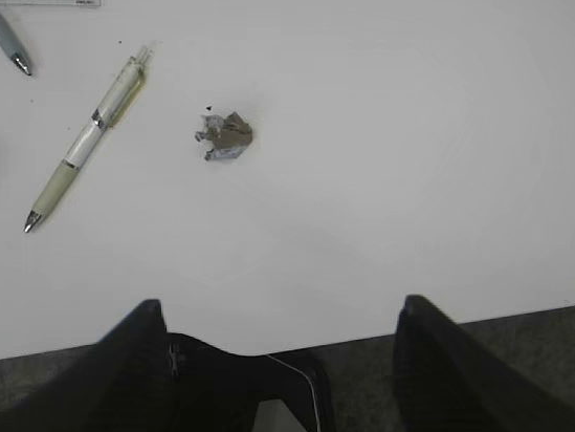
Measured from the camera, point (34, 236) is 0.361 meters away.
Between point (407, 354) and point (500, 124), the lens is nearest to point (407, 354).
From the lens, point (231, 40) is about 0.359 meters away.
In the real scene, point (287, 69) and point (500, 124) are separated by 0.148 meters, point to point.
